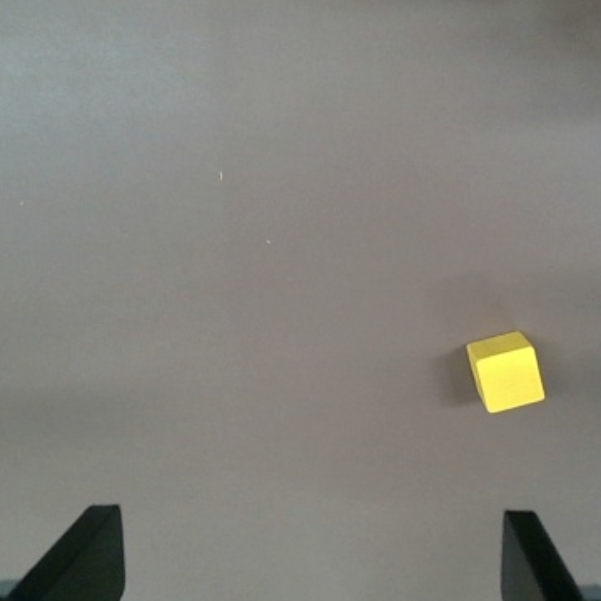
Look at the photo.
sideways offset the yellow block vs gripper
Report lengths in cm. Format: JSON Positive means right. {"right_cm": 12.9}
Given the gripper's current pointing direction, how far ahead of the fingertips is the yellow block in cm? Format: JSON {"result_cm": 35.7}
